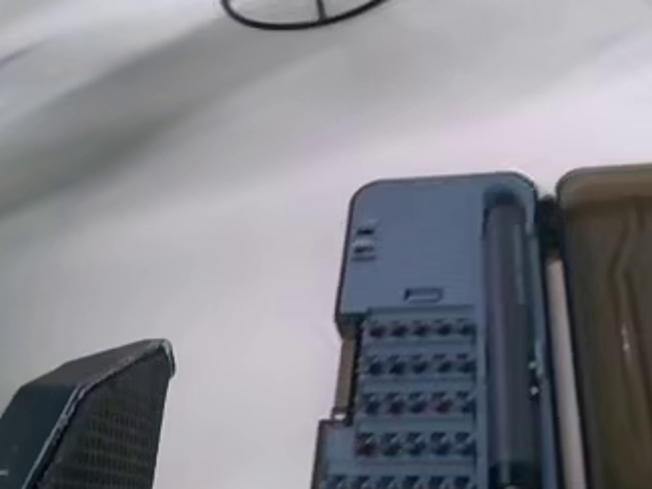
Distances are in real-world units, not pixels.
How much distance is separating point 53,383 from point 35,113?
17.17 inches

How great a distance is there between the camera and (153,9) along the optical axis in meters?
0.55

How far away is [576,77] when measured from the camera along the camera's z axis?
420 mm

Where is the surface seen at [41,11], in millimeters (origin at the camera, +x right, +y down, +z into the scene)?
(-202, -165, 577)

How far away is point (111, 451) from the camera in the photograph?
7.9cm

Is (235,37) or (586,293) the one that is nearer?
(586,293)

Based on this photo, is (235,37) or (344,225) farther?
(235,37)

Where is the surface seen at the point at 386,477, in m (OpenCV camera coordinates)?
(0.020, 0.077, 0.255)

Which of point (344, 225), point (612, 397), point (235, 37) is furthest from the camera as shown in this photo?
point (235, 37)

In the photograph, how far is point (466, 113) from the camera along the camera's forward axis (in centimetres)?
41.2

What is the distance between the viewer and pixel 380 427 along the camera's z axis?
0.27 metres

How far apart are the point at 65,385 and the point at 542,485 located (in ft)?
0.65

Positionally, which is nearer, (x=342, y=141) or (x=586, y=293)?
(x=586, y=293)

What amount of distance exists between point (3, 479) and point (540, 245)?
0.910 feet

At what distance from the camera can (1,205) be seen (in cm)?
42.1

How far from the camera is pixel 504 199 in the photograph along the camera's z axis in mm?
333

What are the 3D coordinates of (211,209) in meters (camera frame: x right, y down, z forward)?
(-0.055, -0.016, 0.387)

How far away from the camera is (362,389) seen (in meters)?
0.28

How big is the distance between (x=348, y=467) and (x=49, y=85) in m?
0.34

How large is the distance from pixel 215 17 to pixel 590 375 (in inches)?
13.99

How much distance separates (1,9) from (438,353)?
0.47m

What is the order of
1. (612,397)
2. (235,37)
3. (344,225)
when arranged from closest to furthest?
(612,397) < (344,225) < (235,37)

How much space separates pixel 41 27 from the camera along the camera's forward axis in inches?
22.02
